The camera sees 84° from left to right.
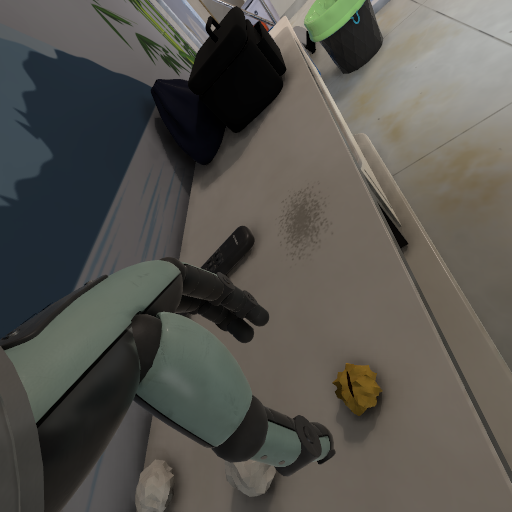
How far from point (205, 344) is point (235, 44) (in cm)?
59.2

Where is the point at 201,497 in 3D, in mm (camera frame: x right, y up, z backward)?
(-50, -222, -262)

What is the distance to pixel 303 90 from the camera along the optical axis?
1.687 ft

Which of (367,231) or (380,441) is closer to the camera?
(380,441)

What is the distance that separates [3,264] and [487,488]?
1.567ft

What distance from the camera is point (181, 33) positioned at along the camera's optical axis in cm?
119.7

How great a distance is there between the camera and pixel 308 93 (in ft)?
1.624

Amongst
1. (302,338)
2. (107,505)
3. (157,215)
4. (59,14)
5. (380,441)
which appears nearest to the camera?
(380,441)

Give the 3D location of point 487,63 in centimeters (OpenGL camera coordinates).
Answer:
(66.9, 55.6, -82.2)

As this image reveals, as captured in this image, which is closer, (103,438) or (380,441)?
(103,438)

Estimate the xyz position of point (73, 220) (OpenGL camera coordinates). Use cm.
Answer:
(-28.0, 5.4, -43.6)

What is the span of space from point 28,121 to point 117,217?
7.77 inches

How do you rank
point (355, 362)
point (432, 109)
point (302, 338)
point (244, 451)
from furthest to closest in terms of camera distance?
point (432, 109)
point (302, 338)
point (355, 362)
point (244, 451)

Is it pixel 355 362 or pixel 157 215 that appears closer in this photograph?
pixel 355 362

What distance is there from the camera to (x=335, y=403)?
8.61 inches

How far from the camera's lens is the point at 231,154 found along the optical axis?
610 millimetres

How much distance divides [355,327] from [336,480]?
107 mm

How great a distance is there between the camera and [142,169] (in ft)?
2.012

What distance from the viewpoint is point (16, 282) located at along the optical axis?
34.3 centimetres

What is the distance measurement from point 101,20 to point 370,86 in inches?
38.19

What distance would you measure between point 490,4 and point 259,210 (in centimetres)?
117.0

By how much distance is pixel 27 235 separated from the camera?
14.83 inches

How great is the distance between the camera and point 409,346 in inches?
7.96
